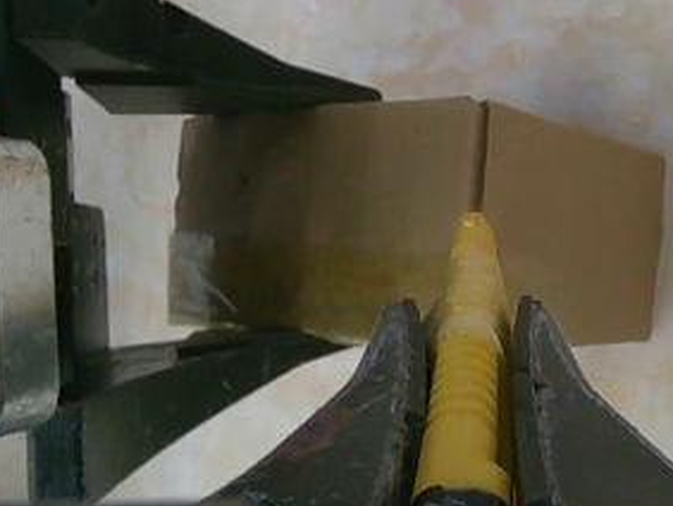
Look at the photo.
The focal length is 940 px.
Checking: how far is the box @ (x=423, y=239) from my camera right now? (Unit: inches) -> Its depth is about 8.9 inches.
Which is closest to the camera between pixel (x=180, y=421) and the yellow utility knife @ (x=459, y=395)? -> It looks like the yellow utility knife @ (x=459, y=395) is nearer.
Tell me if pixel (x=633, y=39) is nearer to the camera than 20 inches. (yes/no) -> Yes.
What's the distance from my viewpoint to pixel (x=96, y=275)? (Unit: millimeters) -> Looks like 262 millimeters.
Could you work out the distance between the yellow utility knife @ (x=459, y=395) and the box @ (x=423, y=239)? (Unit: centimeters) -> ~11.8 centimeters
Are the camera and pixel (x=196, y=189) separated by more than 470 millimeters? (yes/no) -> No.
